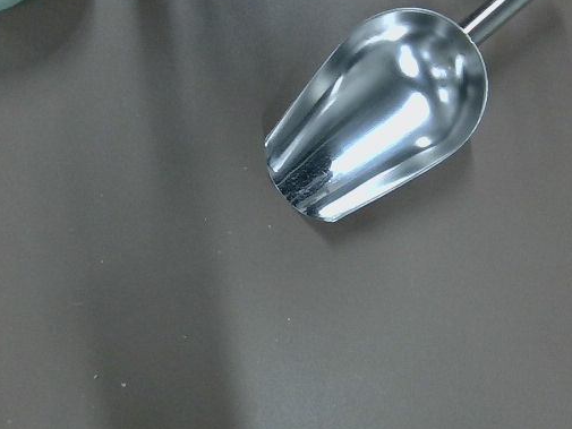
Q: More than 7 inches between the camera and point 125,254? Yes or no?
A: yes
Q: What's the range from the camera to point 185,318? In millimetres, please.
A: 348 millimetres
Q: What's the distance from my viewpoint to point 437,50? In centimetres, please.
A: 31.9 centimetres
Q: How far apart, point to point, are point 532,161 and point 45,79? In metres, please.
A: 0.332 metres
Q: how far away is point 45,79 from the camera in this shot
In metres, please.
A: 0.353 metres
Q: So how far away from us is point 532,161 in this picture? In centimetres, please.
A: 34.9 centimetres
